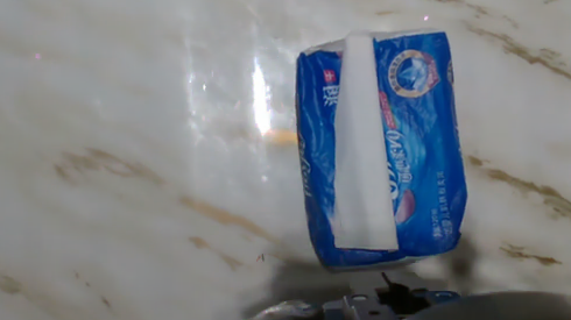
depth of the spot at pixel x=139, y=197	372 mm
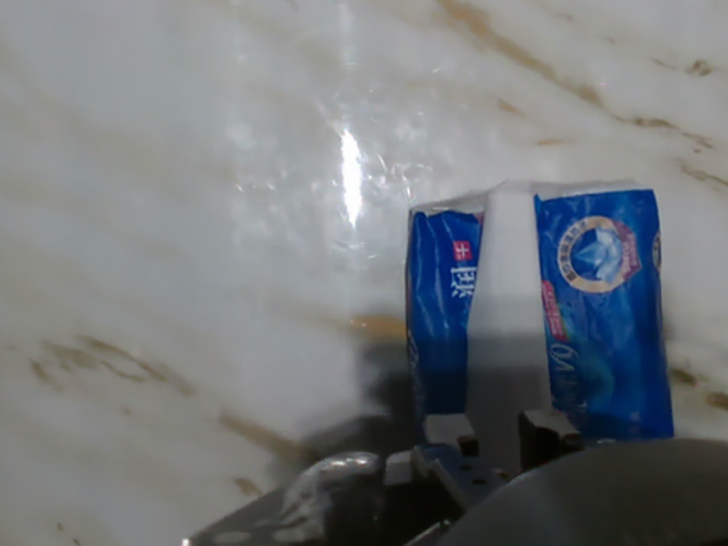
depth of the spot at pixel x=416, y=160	312 mm
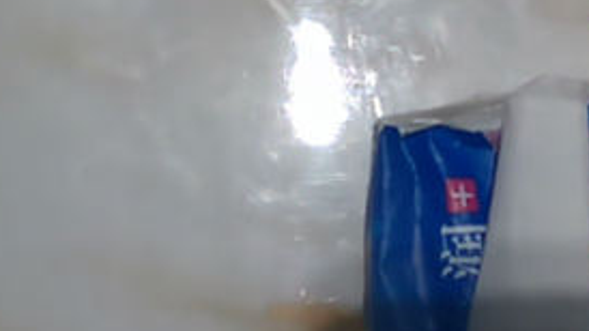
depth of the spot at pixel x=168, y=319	260 mm
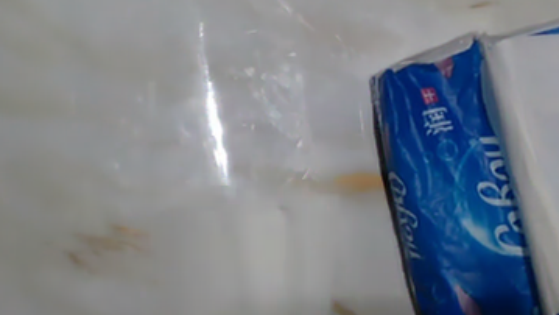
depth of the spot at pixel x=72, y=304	359 mm
